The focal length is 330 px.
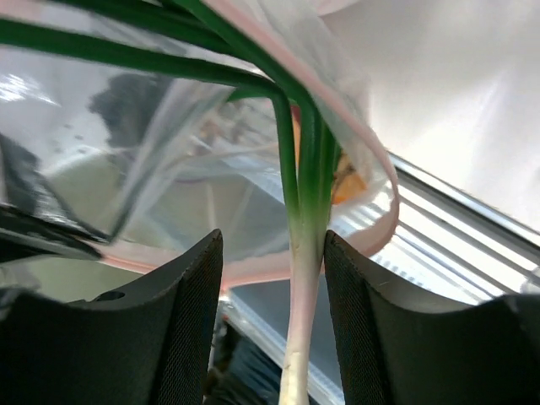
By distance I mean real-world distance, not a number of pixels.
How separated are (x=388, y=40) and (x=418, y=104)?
0.067 metres

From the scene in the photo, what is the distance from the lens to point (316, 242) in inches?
6.09

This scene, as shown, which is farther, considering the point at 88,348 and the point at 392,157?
the point at 392,157

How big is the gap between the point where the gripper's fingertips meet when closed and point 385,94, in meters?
0.251

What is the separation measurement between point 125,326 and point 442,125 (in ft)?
1.061

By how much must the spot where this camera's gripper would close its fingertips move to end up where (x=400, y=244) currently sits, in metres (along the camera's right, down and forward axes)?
(0.157, 0.032, 0.256)

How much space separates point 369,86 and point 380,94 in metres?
0.014

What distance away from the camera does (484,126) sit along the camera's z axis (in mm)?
286

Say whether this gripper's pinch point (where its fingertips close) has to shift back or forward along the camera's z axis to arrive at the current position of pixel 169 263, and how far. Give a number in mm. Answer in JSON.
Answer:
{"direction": "back", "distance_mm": 39}

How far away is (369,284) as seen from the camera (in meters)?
0.097

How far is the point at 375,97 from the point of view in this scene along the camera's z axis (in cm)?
34.1

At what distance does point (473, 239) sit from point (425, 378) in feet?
1.073

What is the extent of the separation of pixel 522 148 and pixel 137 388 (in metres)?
0.325

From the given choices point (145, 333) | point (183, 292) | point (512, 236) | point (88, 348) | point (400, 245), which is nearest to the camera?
point (88, 348)

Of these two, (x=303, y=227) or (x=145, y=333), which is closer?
(x=145, y=333)

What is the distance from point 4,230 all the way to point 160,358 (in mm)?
88

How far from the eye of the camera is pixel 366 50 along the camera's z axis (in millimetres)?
325

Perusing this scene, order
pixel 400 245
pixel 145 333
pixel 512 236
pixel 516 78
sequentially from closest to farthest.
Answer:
pixel 145 333, pixel 516 78, pixel 512 236, pixel 400 245

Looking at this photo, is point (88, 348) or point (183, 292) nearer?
point (88, 348)

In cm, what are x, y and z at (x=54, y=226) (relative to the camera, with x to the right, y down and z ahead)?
(-8.4, 0.9, 12.5)

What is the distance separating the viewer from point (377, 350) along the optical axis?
3.64 inches

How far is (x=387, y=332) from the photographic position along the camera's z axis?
0.276ft

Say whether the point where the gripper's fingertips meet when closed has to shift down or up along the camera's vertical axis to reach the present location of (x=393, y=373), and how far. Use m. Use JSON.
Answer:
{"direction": "down", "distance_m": 0.024}

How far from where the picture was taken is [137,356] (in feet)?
0.242

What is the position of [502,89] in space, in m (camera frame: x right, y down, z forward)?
(0.186, -0.093, 0.265)

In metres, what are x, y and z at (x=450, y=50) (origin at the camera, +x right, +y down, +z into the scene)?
(0.150, -0.131, 0.278)

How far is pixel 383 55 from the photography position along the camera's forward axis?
12.48 inches
